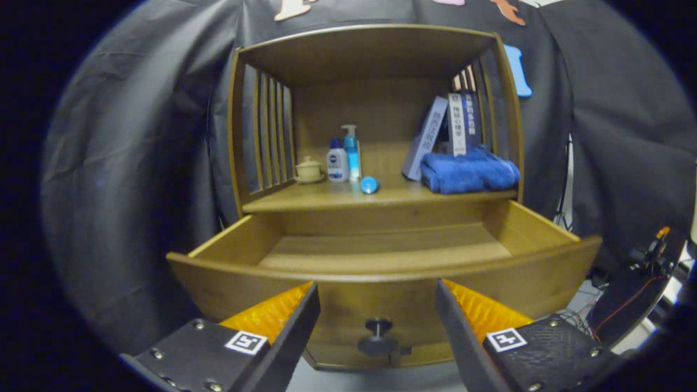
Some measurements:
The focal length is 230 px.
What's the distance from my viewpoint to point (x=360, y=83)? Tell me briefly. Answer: Looks like 66.1 cm.
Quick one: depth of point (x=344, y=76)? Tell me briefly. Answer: About 61.4 cm from the camera.
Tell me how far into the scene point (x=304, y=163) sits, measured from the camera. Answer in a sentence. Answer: I'd say 64.1 cm.
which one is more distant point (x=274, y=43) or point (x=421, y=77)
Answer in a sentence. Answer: Point (x=421, y=77) is farther.
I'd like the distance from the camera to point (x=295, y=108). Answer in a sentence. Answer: Point (x=295, y=108) sits about 70.0 cm away.
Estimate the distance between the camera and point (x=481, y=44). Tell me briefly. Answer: Depth: 32.7 cm.
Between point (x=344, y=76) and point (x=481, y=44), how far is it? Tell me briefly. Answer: 41.4 cm
